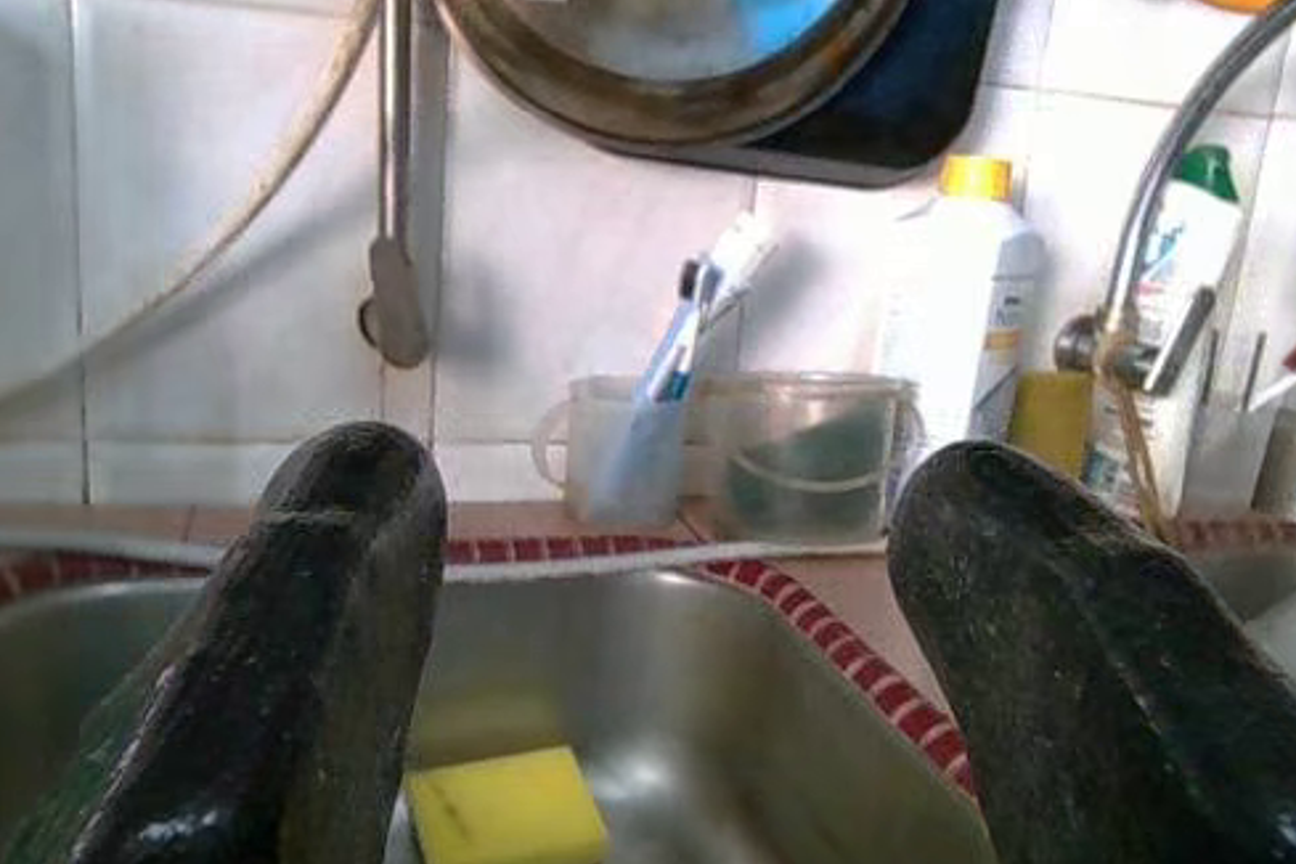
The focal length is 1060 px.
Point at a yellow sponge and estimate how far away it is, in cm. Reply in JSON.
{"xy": [510, 817], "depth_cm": 55.9}
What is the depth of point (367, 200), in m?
0.590
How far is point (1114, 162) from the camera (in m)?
0.718
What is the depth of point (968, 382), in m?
0.608
